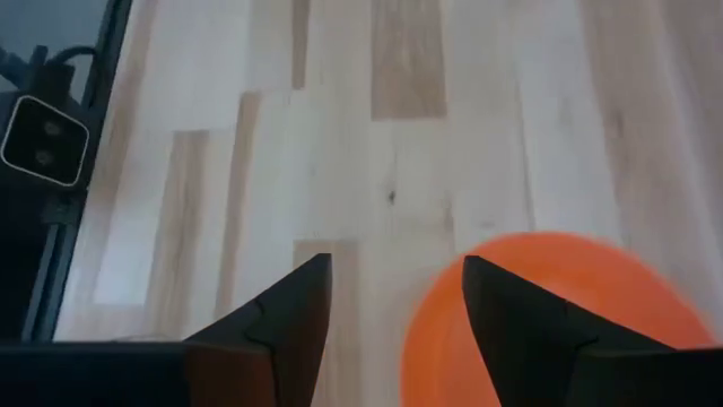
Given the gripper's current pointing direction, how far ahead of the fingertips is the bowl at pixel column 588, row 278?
Around 5.2 cm
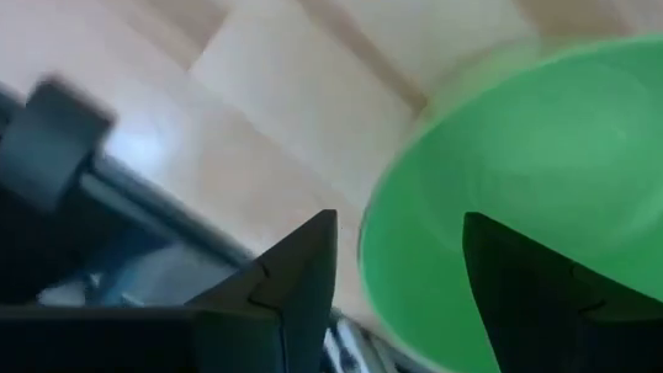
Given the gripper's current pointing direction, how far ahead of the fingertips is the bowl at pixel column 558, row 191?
Around 3.1 cm
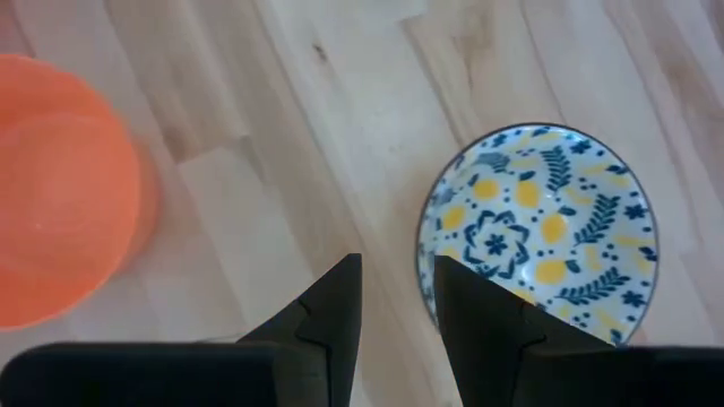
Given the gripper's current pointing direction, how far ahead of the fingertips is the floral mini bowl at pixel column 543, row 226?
Around 10.0 cm
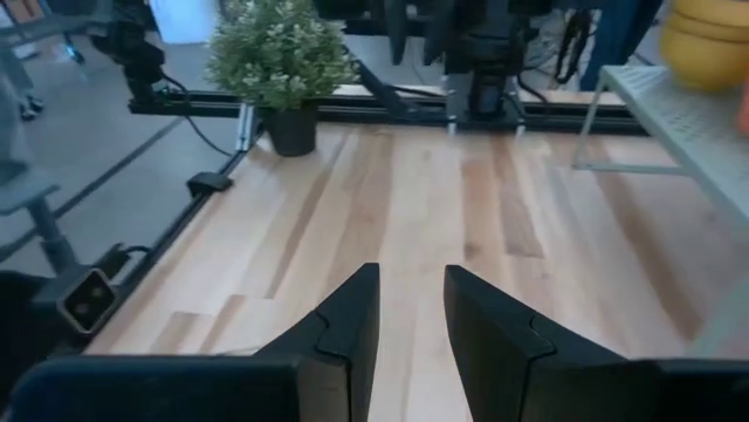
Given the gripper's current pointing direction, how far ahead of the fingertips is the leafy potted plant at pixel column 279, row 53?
Around 37.9 cm
